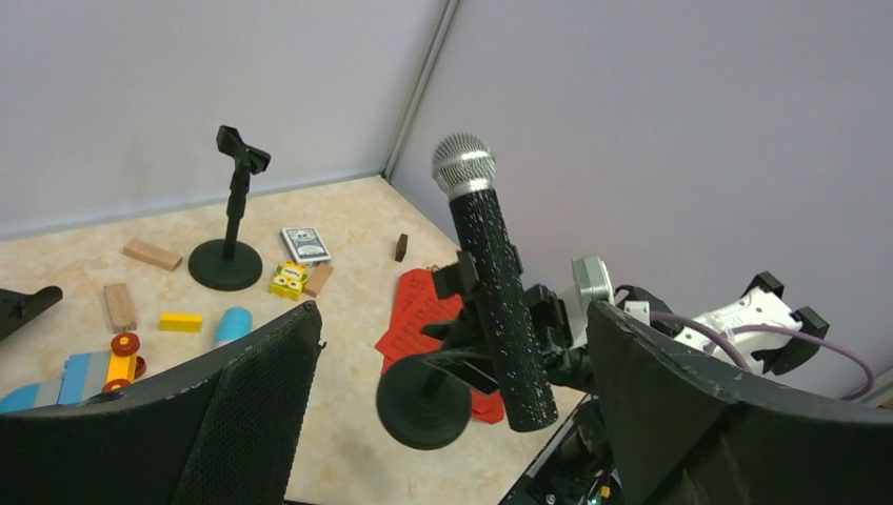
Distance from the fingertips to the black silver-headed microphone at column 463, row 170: 21.3 centimeters.
